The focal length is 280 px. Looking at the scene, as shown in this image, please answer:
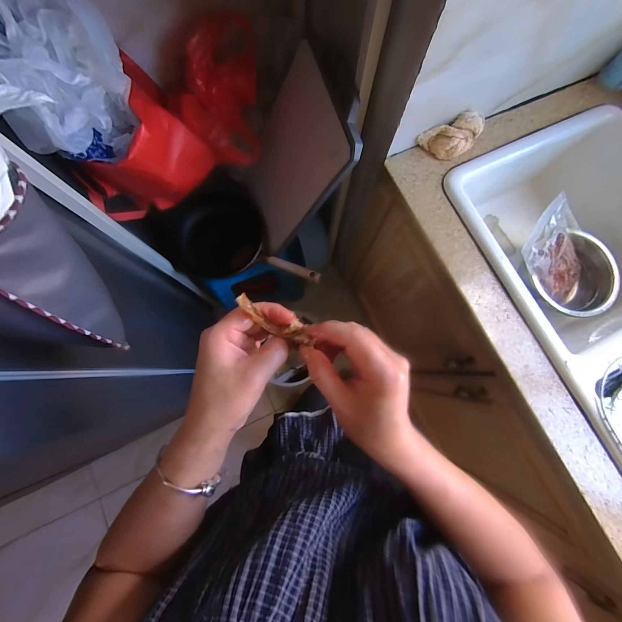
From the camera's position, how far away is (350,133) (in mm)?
537

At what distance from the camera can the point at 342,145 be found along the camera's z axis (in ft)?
1.828

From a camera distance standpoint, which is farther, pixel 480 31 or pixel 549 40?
pixel 549 40

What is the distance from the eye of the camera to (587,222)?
71.2 cm

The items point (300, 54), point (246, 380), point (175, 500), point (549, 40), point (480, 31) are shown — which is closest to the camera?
point (246, 380)

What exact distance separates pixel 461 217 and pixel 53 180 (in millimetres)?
761

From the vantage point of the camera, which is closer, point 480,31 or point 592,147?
point 480,31

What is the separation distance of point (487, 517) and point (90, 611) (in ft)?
1.078

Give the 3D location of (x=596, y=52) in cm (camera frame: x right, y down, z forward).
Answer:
(58.9, -53.4, 57.4)

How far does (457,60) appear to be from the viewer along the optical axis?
1.442ft

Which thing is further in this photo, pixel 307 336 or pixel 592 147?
pixel 592 147

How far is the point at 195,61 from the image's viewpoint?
631 mm

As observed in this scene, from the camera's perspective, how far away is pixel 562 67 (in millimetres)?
577

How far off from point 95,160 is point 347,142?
47.7 centimetres

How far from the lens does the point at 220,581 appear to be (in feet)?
0.592

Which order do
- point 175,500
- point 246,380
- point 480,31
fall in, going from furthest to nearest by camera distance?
point 480,31 > point 175,500 > point 246,380

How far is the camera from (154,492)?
248 millimetres

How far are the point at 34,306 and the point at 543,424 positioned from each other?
0.713 m

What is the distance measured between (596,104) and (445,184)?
416 mm

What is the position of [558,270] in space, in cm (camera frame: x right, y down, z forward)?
(59.7, -9.9, 67.0)

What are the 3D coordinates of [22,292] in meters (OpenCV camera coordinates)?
(-0.219, -0.014, 0.211)

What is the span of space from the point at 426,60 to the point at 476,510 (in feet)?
1.878

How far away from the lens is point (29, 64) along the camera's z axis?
0.396m
